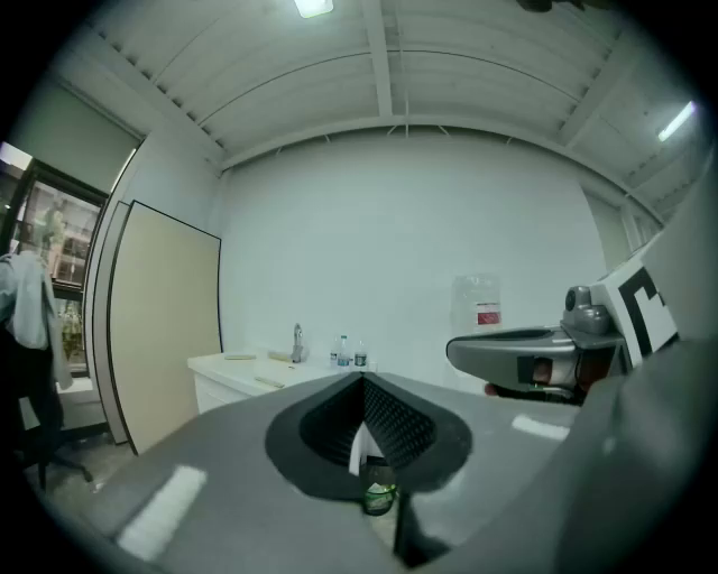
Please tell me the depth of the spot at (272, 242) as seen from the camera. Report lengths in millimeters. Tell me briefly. The spot at (272, 242) has a depth from the camera of 1257 millimeters.
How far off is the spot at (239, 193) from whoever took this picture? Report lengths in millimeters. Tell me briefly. The spot at (239, 193) appears at a camera distance of 1443 millimeters.
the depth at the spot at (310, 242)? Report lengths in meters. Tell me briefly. In this image, the depth of the spot at (310, 242) is roughly 1.191 meters.
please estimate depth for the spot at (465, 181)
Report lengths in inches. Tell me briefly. From where the picture was taken, the spot at (465, 181) is about 41.1 inches away.
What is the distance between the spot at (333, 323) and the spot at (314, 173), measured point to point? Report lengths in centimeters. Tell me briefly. Going straight from the spot at (333, 323) to the spot at (314, 173) covers 127.1 centimeters.
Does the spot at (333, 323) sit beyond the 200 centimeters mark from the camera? nope
